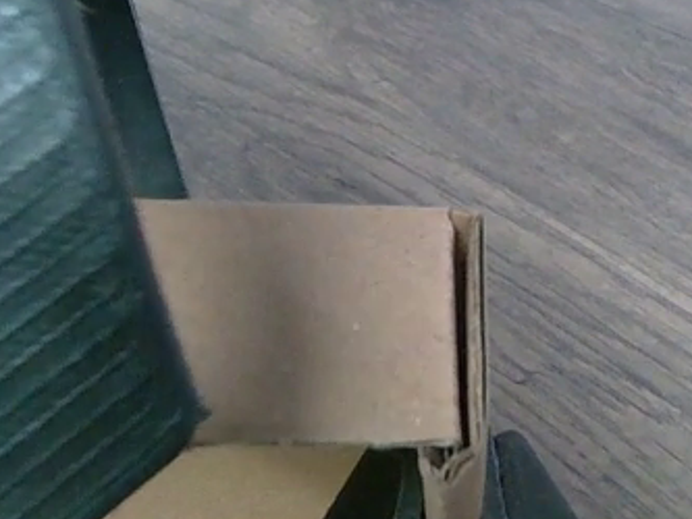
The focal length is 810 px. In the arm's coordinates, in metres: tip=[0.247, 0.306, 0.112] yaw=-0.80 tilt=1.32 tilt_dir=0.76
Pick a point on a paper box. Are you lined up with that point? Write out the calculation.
Paper box: pixel (327, 322)
Spot straight below the gripper: (445, 481)
Gap right in the image ~ -0.013 m
Gap up in the image ~ -0.002 m
Image right, in the arm's axes = (cos(yaw), sin(yaw)) = (cos(-0.80), sin(-0.80)) = (0.697, -0.717)
Image up, in the arm's axes = (-sin(yaw), cos(yaw)) = (0.717, 0.697)
Move = gap right * image right + gap up * image up = -0.013 * (0.697, -0.717) + (-0.002) * (0.717, 0.697) = (-0.010, 0.008) m
Goal = tip + move = (0.247, 0.306) + (-0.010, 0.008) = (0.237, 0.314) m
Length of the move = sqrt((-0.010)**2 + 0.008**2) = 0.013 m
Lined up (within 0.02 m)? 0.013 < 0.02, so yes
